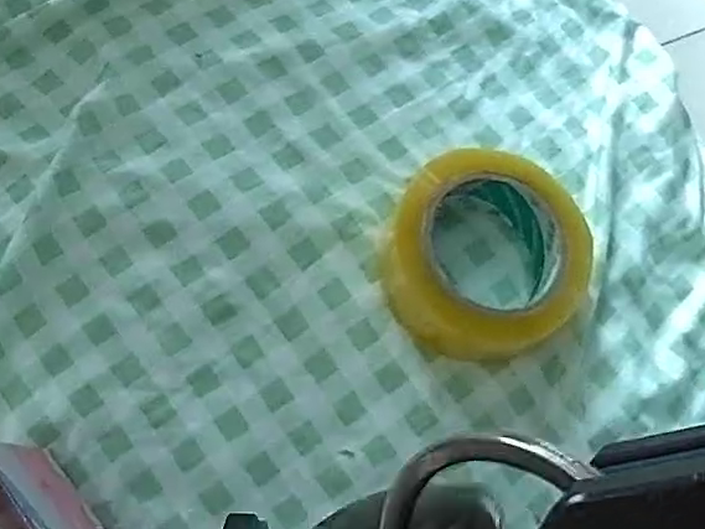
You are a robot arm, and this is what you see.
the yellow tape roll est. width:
116 mm
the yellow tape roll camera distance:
426 mm
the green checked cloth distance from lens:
417 mm
